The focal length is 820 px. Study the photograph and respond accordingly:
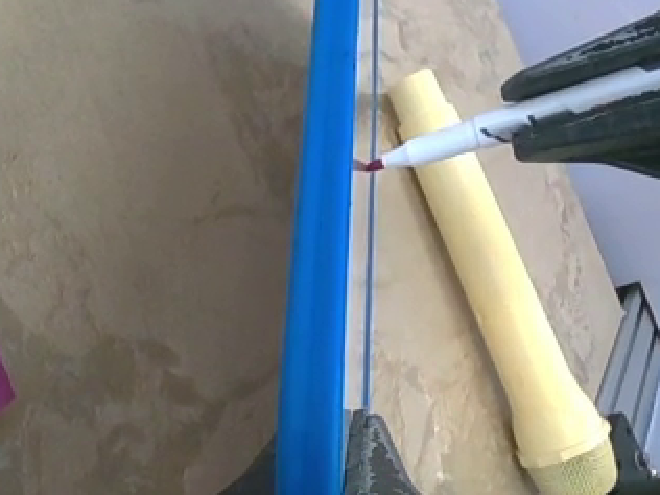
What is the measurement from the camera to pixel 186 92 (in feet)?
0.96

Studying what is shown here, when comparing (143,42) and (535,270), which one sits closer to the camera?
(143,42)

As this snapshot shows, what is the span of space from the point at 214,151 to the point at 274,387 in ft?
0.28

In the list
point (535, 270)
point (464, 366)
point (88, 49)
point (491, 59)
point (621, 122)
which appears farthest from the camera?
point (491, 59)

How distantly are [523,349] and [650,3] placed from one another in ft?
1.19

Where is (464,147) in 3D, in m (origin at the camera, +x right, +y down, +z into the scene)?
(0.038, -0.028, 0.227)

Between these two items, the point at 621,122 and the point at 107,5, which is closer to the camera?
the point at 621,122

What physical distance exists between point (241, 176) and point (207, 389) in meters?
0.09

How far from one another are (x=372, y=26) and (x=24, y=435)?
0.991ft

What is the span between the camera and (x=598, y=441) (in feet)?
1.28

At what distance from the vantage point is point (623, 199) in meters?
0.68

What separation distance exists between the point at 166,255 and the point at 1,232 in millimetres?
56

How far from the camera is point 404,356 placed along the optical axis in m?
0.36

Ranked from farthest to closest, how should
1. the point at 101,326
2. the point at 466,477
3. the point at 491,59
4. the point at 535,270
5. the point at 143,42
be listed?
the point at 491,59, the point at 535,270, the point at 466,477, the point at 143,42, the point at 101,326

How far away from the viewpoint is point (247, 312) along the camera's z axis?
28.0cm

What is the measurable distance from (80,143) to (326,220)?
0.18 m

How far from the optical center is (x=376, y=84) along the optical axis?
0.41 m

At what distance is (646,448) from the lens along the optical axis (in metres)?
0.59

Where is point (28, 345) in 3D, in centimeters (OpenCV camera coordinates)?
(-7.6, 2.5, 20.8)

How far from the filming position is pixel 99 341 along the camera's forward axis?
0.23 metres

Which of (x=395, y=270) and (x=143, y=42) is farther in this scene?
(x=395, y=270)

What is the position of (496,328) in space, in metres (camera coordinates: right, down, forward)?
(0.083, 0.041, 0.401)

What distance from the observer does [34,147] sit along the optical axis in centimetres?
23.0
